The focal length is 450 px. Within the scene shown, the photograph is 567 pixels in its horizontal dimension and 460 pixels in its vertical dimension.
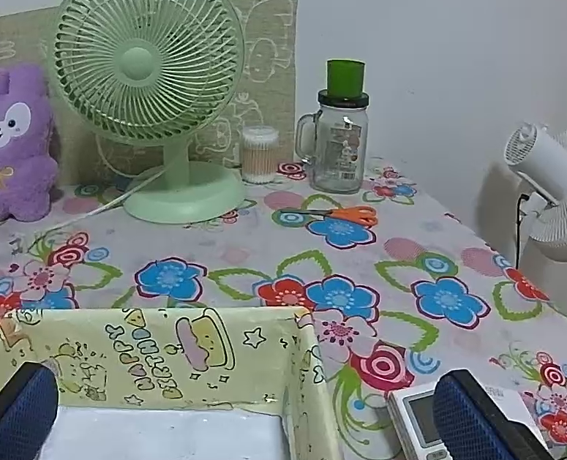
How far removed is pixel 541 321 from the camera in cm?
40.5

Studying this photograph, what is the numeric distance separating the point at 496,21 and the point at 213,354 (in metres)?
0.821

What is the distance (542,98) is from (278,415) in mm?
918

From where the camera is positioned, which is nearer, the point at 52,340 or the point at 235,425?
the point at 52,340

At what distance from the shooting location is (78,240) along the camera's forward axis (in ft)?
1.689

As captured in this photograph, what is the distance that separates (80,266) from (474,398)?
0.461 metres

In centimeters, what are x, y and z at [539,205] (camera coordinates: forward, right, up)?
(77.9, 50.3, 4.8)

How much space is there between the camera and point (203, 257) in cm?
49.2

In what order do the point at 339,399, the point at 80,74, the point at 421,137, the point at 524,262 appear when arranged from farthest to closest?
the point at 524,262 > the point at 421,137 > the point at 80,74 > the point at 339,399

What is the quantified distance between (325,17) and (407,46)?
16.3 centimetres

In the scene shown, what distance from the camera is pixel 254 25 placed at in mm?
639

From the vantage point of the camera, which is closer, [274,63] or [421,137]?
[274,63]

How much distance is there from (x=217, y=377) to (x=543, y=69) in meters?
0.939

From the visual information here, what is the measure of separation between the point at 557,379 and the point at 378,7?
613 millimetres

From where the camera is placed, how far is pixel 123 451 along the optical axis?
0.263 m

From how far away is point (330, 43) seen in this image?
0.686 meters

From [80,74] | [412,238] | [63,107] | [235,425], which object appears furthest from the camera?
[63,107]

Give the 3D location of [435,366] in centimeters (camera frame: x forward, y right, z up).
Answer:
(35.2, 13.0, -11.4)

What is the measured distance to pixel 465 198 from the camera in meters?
0.924

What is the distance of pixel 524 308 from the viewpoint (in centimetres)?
42.4

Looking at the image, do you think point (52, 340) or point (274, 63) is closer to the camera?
point (52, 340)

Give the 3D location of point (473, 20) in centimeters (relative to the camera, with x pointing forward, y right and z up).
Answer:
(73.1, 36.6, 39.2)

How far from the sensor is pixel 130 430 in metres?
0.279
